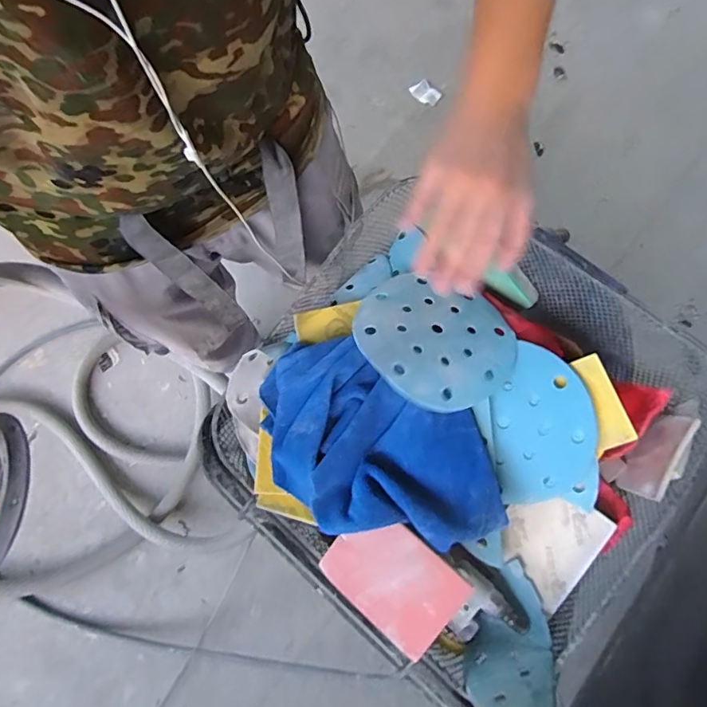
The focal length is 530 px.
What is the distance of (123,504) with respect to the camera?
3.885 feet

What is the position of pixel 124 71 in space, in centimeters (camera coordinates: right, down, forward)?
(-12.3, -15.2, 26.6)

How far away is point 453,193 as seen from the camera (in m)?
0.410

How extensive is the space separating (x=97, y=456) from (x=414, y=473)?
102.7 centimetres

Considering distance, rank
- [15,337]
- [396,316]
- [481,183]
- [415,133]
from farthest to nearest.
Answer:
[415,133]
[15,337]
[396,316]
[481,183]

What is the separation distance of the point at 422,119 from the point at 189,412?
3.516ft

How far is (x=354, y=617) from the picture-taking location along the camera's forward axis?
1.526 ft

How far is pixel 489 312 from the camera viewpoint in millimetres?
488

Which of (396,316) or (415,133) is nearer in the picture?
(396,316)

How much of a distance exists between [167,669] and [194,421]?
0.498 metres

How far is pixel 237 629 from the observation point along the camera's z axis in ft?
3.782

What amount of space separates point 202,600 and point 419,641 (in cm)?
88.5

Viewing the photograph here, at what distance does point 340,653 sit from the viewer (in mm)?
1117

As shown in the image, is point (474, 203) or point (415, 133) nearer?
point (474, 203)

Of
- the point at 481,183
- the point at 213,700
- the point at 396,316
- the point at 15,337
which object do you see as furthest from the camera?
the point at 15,337

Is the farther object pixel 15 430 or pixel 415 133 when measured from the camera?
pixel 415 133

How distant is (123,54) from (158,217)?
0.244 meters

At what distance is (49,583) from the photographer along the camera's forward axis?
1180 mm

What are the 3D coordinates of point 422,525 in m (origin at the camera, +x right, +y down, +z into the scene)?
(0.054, 0.132, 0.429)

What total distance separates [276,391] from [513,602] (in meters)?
0.270

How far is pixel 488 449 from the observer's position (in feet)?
1.537

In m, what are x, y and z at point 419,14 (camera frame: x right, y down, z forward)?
(0.242, -1.235, 1.790)

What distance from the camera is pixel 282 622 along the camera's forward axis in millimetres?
1141
